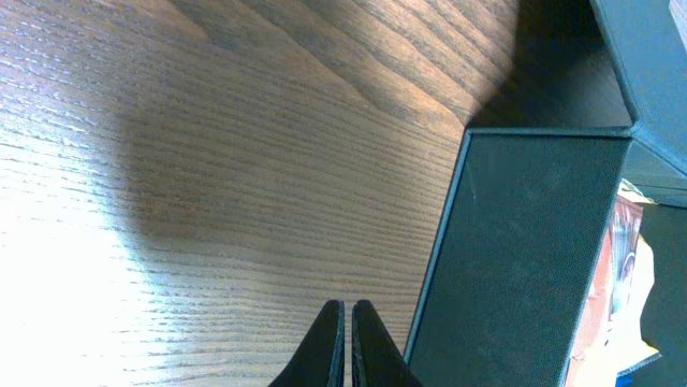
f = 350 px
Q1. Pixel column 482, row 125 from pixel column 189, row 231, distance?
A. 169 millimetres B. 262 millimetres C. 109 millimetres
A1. A

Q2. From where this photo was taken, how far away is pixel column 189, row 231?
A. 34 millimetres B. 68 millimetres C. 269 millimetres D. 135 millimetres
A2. D

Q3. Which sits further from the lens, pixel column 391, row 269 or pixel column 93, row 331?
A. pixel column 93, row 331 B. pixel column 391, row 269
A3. B

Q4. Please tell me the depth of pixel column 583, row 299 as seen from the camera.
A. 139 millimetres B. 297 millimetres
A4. A

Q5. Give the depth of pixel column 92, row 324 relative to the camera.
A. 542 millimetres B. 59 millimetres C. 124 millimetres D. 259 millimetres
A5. C

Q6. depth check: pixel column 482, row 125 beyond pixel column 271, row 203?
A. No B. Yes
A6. B

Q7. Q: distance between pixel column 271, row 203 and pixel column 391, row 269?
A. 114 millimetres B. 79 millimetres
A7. B

